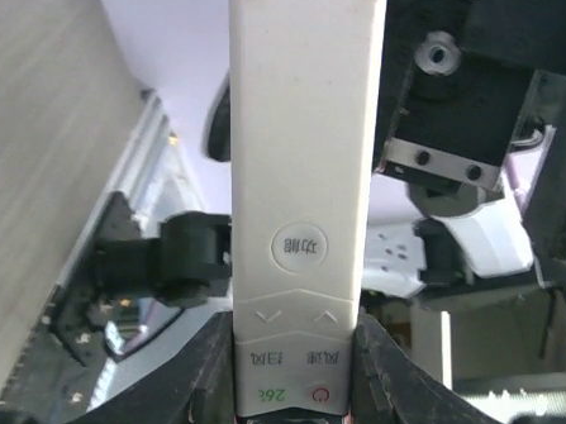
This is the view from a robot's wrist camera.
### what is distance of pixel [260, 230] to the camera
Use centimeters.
11.6 centimeters

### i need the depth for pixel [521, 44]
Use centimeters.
18.3 centimeters

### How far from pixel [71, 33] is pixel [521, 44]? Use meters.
0.525 meters

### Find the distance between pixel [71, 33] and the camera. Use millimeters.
593 millimeters

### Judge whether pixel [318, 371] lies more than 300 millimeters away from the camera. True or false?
False

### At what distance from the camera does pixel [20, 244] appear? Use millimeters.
465 millimeters

